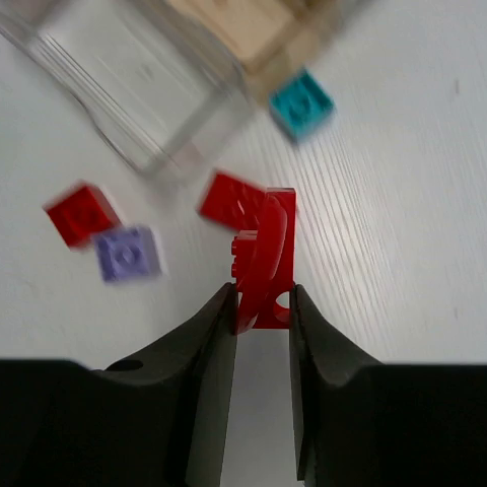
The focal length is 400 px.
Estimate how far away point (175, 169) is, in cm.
28.1
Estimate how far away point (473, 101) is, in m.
0.28
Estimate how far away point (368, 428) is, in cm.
4.1
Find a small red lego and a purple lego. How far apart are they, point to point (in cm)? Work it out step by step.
Small red lego: at (81, 213), depth ~ 26.1 cm
Purple lego: at (126, 251), depth ~ 25.9 cm
Difference across the image ~ 3.9 cm
Depth difference = 26.1 - 25.9 = 0.2 cm
Straight-line distance = sqrt(difference across the image**2 + depth difference**2) = sqrt(3.9**2 + 0.2**2) = 3.9 cm
